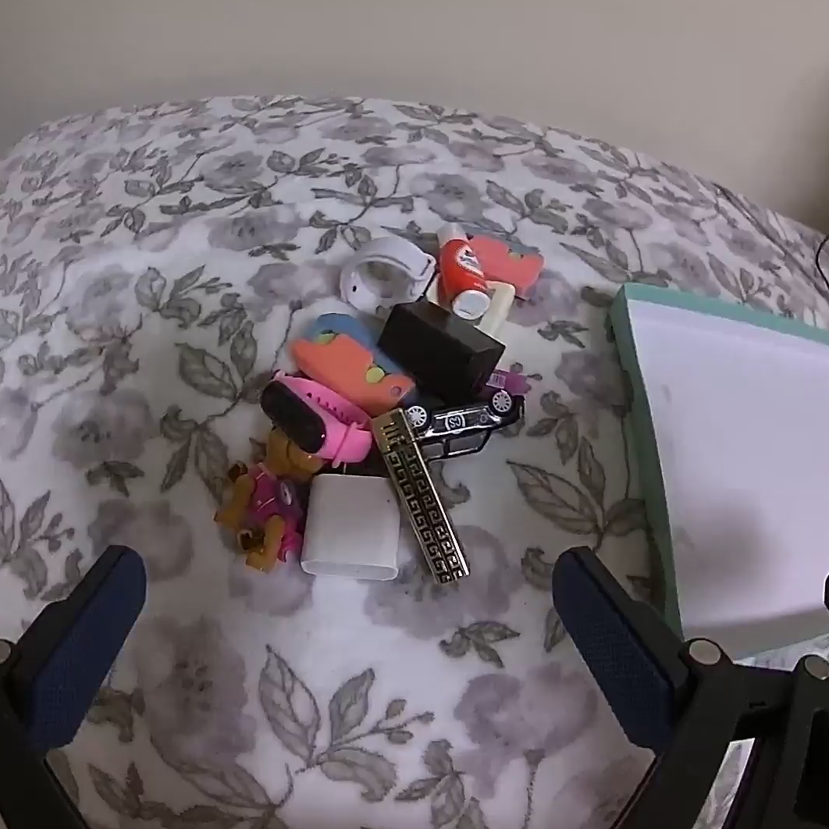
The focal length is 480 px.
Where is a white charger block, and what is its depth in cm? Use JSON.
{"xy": [355, 523], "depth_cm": 20.5}
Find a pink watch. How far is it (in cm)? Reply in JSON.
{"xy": [329, 428], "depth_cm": 19.8}
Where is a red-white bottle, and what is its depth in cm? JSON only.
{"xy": [464, 286], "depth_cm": 25.0}
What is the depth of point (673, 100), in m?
0.361
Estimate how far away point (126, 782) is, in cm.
16.2
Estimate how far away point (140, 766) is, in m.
0.167
